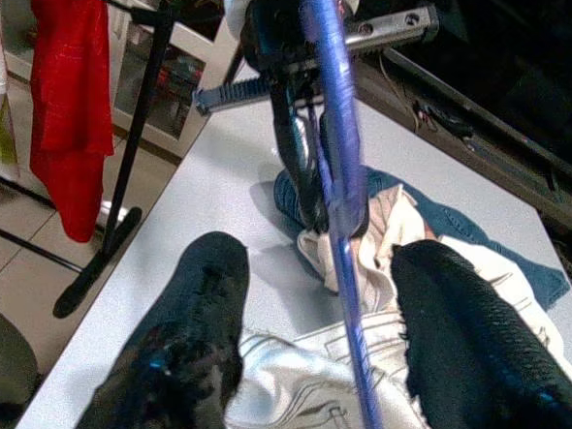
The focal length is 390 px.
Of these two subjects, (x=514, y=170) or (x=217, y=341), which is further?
(x=514, y=170)

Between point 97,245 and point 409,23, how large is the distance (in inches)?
41.74

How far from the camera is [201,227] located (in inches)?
15.81

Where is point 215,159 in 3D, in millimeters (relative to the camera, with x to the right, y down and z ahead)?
(-87, -67, 486)

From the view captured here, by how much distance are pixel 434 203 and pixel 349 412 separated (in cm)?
39.2

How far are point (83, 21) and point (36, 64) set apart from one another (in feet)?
0.427

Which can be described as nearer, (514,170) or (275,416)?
(275,416)

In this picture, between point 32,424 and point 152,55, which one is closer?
point 32,424

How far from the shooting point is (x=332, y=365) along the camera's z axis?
0.756 ft

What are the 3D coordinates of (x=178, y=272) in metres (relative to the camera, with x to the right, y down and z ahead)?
(-0.022, 0.012, 0.080)

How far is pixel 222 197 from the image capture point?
44.5cm

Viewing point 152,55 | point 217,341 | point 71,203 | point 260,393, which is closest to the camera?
point 217,341

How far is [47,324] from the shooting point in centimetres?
89.0

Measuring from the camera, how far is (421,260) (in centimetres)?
8.8

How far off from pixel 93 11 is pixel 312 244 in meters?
0.520

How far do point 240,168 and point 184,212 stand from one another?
115mm

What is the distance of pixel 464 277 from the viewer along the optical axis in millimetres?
77

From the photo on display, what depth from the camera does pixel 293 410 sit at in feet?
0.794

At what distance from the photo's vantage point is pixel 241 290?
0.283ft

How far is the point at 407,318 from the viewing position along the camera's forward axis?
0.094 meters

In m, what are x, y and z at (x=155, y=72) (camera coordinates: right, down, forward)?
(-0.228, -0.248, 0.687)

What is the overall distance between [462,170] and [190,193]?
591 millimetres

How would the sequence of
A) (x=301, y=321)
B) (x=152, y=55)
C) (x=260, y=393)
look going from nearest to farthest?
(x=260, y=393), (x=301, y=321), (x=152, y=55)
